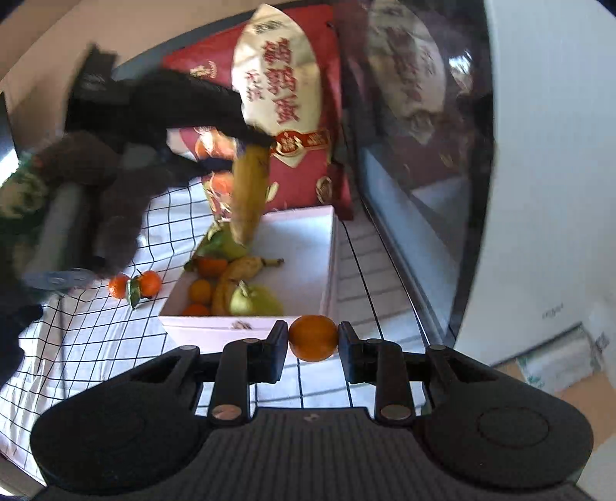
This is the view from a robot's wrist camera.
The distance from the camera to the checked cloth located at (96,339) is 37.4 cm.
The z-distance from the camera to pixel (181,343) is 32.0 cm.
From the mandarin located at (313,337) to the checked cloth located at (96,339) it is 45.7 cm.
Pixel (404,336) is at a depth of 29.0 cm.
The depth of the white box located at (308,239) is 42.9 cm.
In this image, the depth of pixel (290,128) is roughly 36.5 cm.
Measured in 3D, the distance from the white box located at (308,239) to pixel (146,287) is 27.6 cm.
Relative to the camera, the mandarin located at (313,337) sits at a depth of 11.9 cm.
